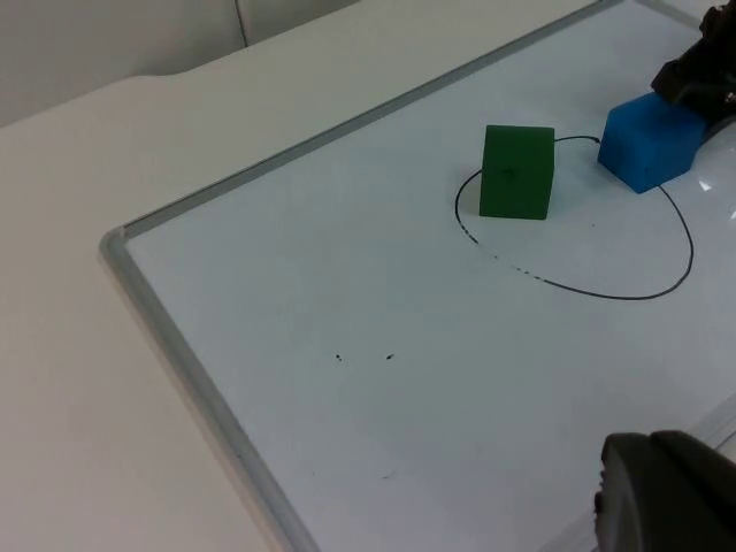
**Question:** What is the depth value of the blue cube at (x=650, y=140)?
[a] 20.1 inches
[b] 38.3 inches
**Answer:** a

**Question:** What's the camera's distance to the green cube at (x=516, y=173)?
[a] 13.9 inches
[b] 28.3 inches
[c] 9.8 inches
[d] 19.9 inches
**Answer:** d

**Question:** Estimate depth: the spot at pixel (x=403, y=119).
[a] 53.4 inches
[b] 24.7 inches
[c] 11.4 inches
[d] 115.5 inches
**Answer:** b

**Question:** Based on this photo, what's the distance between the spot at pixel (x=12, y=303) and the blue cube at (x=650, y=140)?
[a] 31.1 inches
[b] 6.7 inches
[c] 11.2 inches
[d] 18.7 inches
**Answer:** d

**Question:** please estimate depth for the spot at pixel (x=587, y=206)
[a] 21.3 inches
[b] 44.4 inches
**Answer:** a

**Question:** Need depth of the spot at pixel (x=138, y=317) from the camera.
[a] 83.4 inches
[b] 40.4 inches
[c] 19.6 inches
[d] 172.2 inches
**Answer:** c

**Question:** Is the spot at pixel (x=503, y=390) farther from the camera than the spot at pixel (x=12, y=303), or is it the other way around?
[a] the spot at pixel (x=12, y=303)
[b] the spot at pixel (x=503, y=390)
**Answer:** a

